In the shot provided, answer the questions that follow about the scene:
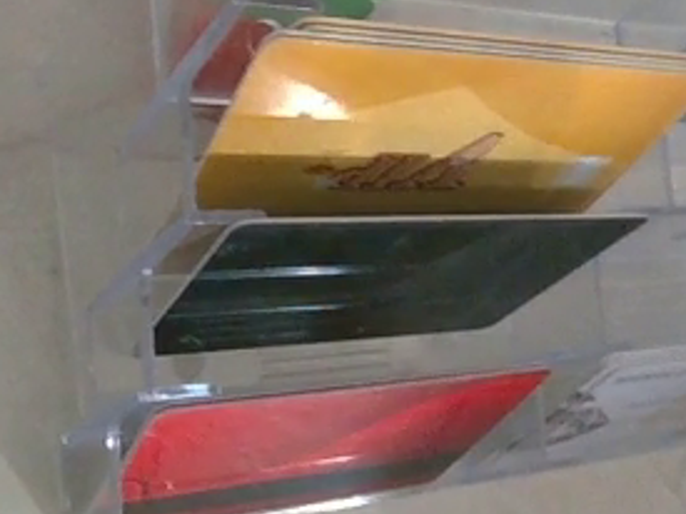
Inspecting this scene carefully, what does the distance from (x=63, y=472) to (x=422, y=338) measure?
80 millimetres

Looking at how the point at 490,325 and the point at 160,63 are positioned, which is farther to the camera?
the point at 490,325

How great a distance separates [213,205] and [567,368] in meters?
0.089

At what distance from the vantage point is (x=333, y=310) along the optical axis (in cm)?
18.4

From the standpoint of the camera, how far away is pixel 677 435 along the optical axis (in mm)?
274

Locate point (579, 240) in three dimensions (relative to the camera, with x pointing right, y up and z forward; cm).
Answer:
(4.4, 0.3, 18.6)

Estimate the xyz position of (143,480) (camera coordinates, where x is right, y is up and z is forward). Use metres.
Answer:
(-0.036, -0.040, 0.175)

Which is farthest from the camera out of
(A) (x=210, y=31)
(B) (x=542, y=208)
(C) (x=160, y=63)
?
(B) (x=542, y=208)

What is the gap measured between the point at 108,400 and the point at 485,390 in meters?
0.077

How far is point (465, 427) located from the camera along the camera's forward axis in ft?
0.692

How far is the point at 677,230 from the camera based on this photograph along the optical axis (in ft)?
0.692

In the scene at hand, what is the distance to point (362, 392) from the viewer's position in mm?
178

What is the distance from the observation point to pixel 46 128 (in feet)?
0.667

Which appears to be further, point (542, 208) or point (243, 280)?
point (542, 208)

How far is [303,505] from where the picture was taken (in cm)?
21.6

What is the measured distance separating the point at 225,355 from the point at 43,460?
0.044m

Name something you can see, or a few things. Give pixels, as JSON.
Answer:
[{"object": "card holder", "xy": [103, 283]}]

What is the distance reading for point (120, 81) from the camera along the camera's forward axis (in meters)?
0.213
